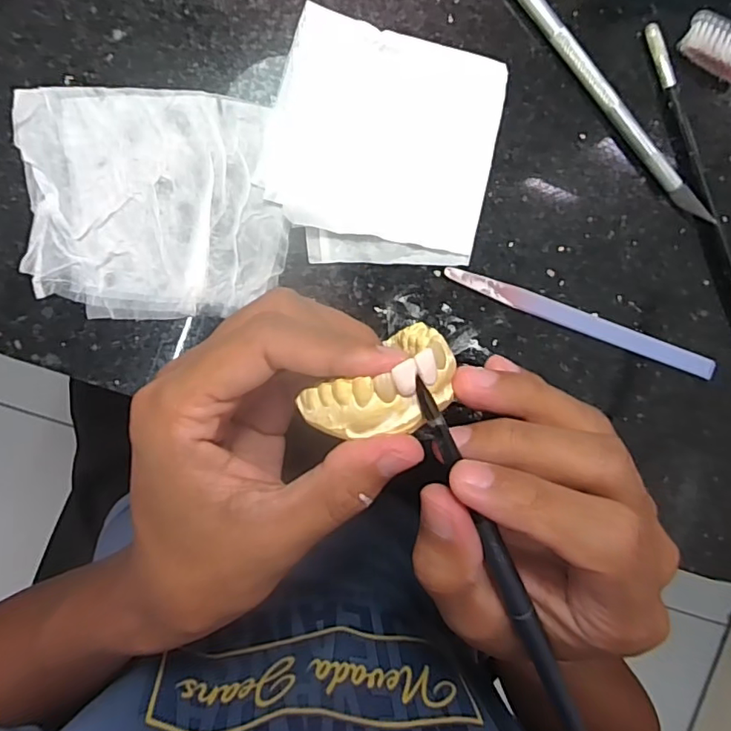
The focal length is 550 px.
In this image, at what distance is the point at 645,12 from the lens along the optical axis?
23.4 cm

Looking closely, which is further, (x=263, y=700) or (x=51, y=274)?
(x=263, y=700)

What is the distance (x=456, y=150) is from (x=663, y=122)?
0.10 meters

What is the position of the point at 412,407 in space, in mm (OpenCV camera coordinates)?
(14, 12, 163)

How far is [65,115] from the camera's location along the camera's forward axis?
211 mm

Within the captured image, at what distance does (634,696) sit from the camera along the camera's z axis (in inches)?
13.18

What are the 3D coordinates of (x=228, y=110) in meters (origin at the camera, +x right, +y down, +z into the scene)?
(-0.057, -0.106, 0.219)

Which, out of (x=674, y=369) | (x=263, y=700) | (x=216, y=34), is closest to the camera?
(x=216, y=34)

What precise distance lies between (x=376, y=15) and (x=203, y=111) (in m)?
0.08

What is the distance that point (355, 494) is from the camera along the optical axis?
0.538 feet

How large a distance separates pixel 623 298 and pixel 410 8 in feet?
0.53

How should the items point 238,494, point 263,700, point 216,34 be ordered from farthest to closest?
1. point 263,700
2. point 216,34
3. point 238,494

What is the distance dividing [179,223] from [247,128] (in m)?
0.05

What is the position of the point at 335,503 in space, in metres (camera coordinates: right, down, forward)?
(-0.009, 0.040, 0.164)

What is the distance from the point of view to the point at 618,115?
0.763ft

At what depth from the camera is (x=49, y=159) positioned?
212 mm

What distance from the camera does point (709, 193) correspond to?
0.25 m

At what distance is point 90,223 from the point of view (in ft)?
0.71

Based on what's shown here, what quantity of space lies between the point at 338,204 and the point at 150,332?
95mm

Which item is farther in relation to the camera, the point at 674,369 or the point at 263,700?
the point at 263,700

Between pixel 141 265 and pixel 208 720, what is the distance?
0.22 m

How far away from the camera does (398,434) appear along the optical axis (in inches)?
6.44
